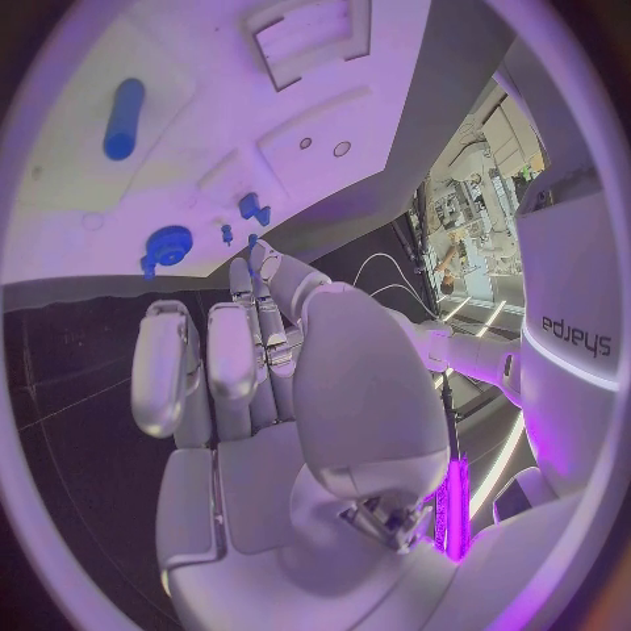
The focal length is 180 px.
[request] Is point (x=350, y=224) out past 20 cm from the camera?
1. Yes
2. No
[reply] 1. Yes
